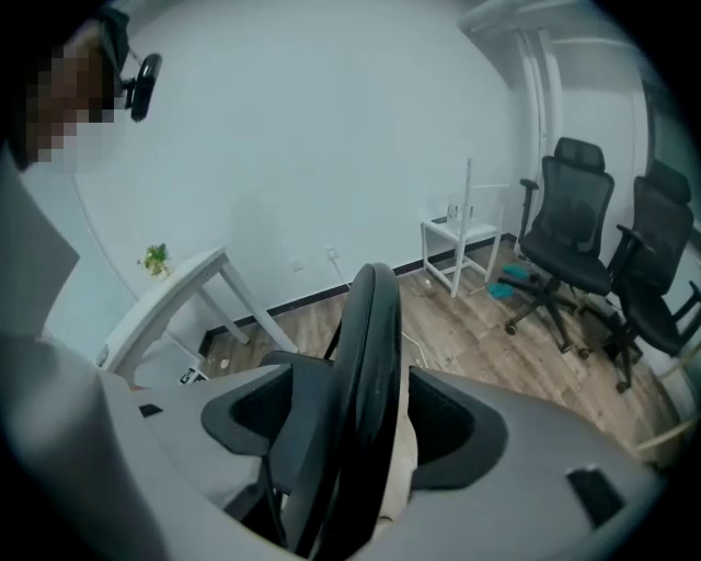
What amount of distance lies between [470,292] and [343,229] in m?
1.030

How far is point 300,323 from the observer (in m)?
1.226

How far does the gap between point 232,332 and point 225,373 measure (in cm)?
32.8

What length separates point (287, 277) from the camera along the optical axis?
1198 millimetres

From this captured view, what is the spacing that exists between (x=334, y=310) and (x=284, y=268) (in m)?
0.488

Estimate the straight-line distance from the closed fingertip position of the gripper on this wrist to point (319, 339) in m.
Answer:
1.047

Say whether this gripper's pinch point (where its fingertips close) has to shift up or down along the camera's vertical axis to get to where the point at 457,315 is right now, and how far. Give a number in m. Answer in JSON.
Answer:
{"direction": "down", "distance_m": 0.139}

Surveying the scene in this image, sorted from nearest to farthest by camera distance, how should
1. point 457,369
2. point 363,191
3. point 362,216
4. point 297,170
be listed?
point 457,369, point 297,170, point 363,191, point 362,216

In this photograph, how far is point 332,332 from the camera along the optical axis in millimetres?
1099

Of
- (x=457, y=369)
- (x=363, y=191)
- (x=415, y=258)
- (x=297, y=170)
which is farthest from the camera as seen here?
(x=415, y=258)

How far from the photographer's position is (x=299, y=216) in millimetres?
970

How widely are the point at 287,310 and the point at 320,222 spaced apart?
2.581ft

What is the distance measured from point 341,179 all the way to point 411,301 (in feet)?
3.085

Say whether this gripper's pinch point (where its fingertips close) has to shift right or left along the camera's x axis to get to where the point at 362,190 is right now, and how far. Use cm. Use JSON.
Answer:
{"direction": "right", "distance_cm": 7.2}

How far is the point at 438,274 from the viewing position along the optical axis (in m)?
1.196

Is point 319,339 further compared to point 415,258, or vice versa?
point 415,258

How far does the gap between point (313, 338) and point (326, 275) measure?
0.473m

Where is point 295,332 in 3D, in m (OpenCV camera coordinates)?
(-0.418, 0.349, 1.169)

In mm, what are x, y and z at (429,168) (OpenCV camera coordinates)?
(537, -806, 934)

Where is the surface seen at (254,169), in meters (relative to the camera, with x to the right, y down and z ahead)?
(-0.551, -0.662, 0.749)

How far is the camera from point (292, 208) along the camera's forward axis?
0.934 meters

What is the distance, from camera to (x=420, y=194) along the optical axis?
103.5 cm

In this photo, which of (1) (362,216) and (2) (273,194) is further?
(1) (362,216)

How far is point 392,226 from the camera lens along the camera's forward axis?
114.2 cm

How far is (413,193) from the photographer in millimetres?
1026

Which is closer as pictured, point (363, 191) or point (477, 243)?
point (363, 191)

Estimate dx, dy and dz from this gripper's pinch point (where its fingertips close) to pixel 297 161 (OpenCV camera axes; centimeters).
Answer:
(-29.9, -75.4, 67.7)
